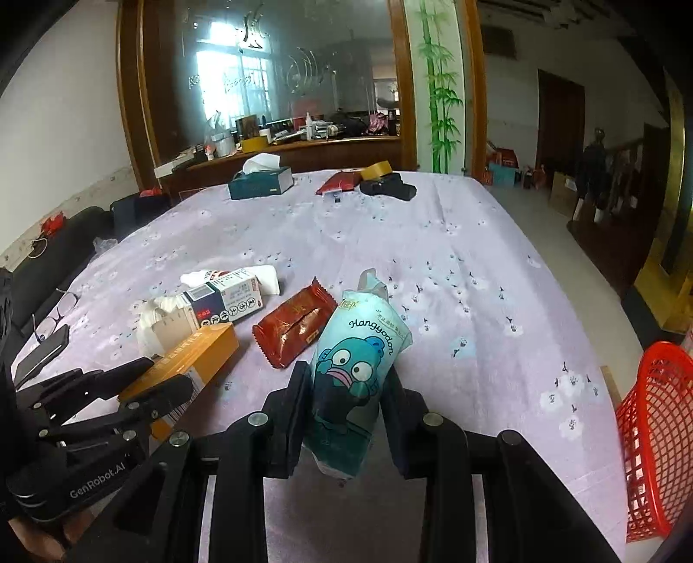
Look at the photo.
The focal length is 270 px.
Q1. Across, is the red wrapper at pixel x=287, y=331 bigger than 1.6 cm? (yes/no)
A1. yes

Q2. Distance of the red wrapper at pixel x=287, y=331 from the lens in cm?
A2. around 19.8 cm

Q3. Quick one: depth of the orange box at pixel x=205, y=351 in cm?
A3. around 16.9 cm

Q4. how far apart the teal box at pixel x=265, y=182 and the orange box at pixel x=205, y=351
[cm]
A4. around 51.6 cm

